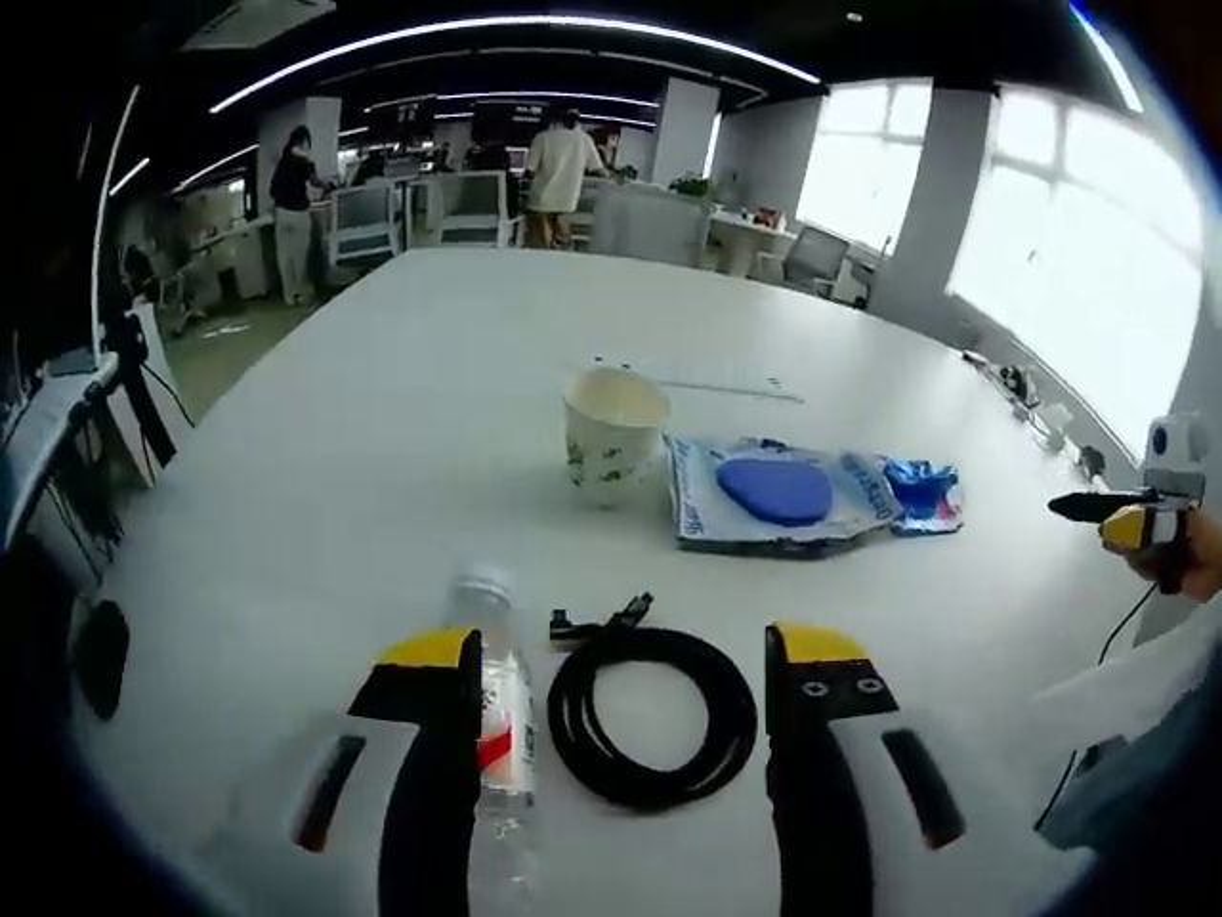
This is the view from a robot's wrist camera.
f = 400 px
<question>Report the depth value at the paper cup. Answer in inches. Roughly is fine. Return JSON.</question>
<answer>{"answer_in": 11}</answer>
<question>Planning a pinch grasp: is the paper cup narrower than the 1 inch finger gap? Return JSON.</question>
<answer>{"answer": false}</answer>
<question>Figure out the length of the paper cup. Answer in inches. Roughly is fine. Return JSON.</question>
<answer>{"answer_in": 4}</answer>
